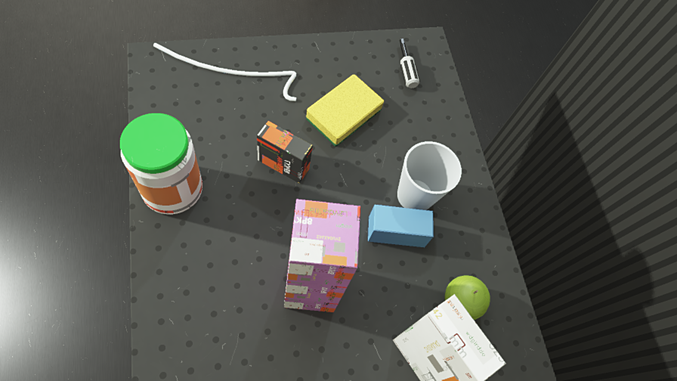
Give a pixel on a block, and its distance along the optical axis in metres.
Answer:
(400, 226), 0.730 metres

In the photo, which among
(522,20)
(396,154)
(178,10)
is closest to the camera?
(396,154)

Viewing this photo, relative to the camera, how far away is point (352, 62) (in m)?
0.903

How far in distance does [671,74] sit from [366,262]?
0.583m

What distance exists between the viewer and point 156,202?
705mm

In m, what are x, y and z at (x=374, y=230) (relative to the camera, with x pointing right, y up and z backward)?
(0.050, -0.056, -0.726)

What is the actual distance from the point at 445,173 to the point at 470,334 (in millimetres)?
280

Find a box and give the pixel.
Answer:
[449, 346]

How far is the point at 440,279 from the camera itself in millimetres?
756

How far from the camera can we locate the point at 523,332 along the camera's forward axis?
738 mm

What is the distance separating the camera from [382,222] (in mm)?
729

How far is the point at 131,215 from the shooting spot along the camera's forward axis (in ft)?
2.430

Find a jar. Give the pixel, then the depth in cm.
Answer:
(162, 162), 62.7 cm

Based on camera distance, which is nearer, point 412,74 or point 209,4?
point 412,74

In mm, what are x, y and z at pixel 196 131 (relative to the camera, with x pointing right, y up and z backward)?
(-219, 92, -810)

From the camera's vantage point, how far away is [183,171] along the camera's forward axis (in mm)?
659

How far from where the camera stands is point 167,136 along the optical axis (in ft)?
2.110

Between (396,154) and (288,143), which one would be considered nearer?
(288,143)

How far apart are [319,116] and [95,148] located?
89.1 cm

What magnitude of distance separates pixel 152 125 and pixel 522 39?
150.6cm
